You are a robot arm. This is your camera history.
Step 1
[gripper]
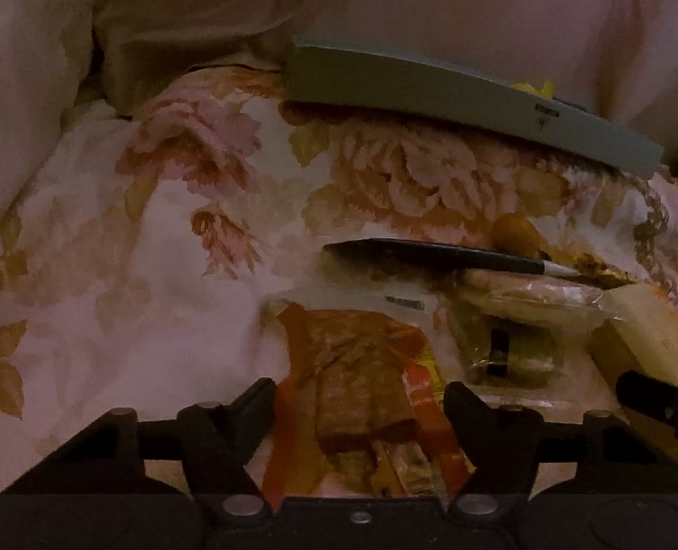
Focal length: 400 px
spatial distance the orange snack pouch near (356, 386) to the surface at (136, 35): 34.6 cm
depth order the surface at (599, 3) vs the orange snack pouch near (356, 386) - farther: the surface at (599, 3)
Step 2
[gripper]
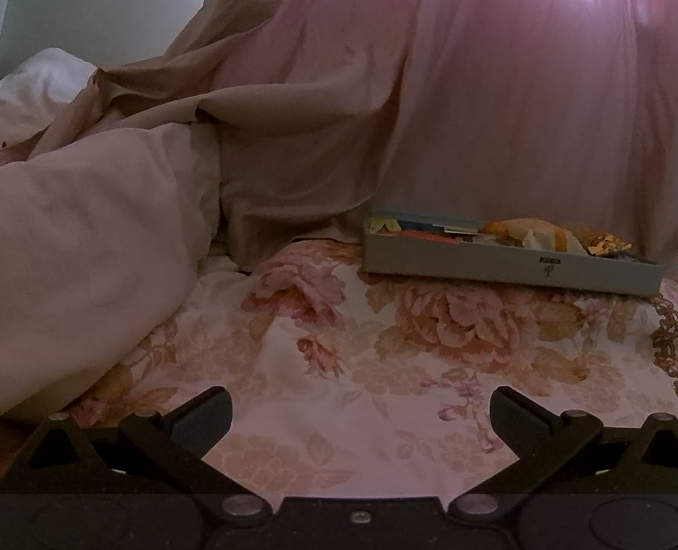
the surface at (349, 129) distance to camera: 49.1 cm
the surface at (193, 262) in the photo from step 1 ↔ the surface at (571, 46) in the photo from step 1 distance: 65.4 cm
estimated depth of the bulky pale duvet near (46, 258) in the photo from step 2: 18.6 cm
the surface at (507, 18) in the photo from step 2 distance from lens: 56.9 cm
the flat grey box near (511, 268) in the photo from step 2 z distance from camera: 35.5 cm
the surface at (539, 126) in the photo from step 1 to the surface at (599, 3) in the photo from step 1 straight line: 47.6 cm
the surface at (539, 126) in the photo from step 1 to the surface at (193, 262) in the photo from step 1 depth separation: 5.5 cm
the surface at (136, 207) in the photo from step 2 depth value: 27.1 cm
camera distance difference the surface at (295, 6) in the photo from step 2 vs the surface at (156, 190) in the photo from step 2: 22.1 cm
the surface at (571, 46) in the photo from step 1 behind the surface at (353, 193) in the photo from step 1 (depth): 22.5 cm
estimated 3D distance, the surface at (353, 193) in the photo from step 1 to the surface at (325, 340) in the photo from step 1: 14.2 cm
